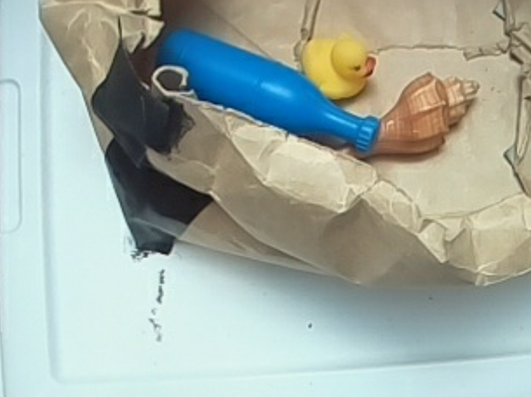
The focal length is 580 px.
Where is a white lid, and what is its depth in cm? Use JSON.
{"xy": [387, 328], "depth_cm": 28.9}
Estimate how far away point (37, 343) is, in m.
0.294
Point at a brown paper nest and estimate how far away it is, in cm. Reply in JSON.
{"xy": [387, 213], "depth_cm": 18.9}
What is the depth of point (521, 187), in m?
0.290
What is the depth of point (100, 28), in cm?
20.7
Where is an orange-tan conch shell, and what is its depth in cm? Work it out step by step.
Location: (427, 114)
Edge pixels: (393, 157), (450, 78)
Size in pixels = sqrt((450 - 393)^2 + (157 - 78)^2) = 97 px
Physical size: about 4.7 cm
Depth = focal length * physical size / size in pixels = 580 * 4.7 / 97 = 28.1 cm
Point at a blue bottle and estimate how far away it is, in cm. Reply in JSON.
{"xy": [258, 93], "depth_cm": 27.4}
